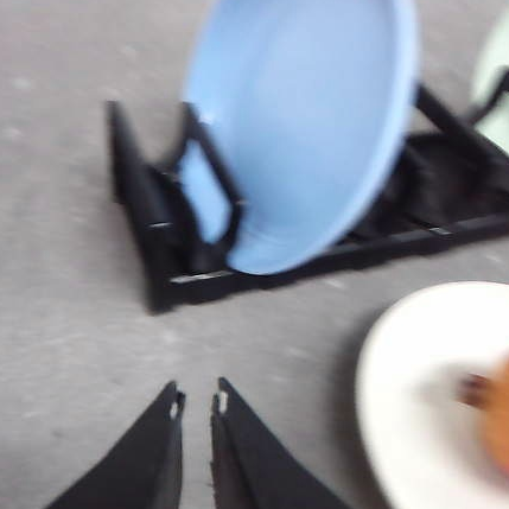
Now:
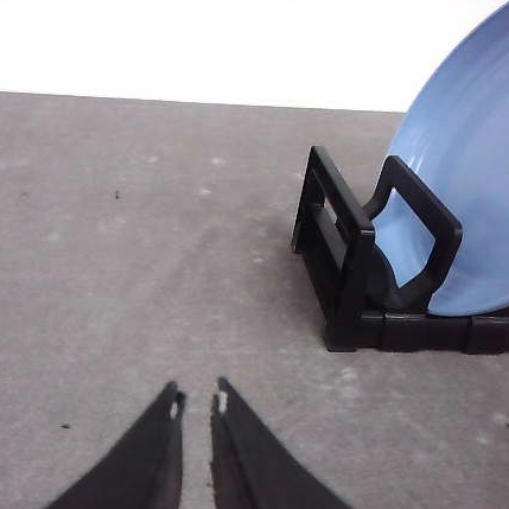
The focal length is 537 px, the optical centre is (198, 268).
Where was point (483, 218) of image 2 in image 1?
[273, 166]
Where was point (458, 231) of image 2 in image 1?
[244, 202]
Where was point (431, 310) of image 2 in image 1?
[232, 267]
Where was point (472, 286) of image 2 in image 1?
[266, 237]
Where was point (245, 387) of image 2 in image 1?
[75, 376]
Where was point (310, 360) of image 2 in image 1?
[134, 330]
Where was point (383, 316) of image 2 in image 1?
[192, 278]
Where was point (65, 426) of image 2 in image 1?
out of view
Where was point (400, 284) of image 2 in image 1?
[205, 238]
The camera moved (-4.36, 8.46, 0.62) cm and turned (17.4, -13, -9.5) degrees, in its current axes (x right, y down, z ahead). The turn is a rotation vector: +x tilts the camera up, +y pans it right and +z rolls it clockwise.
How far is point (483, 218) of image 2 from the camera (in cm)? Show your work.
Match in image 1: (273, 166)
Lens distortion: small
Corrected for the turn = (273, 166) rotated by (-17.4, 13, 9.5) degrees = (406, 355)
Disparity in y = 355 - 218 = 137 px
Pixels from centre = 355 - 268 = 87 px
Depth = (focal length · move down - pixels from centre · move ahead) / disparity = (537 · 8.46 - 87 · 0.62) / 137 = (4543.02 - 53.94) / 137 = 4489.08 / 137 = 32.8 cm
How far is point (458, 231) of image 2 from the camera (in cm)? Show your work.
Match in image 1: (244, 202)
Lens distortion: small
Corrected for the turn = (244, 202) rotated by (-17.4, 13, 9.5) degrees = (370, 387)
Disparity in y = 387 - 231 = 156 px
Pixels from centre = 387 - 268 = 119 px
Depth = (focal length · move down - pixels from centre · move ahead) / disparity = (537 · 8.46 - 119 · 0.62) / 156 = (4543.02 - 73.78) / 156 = 4469.24 / 156 = 28.6 cm
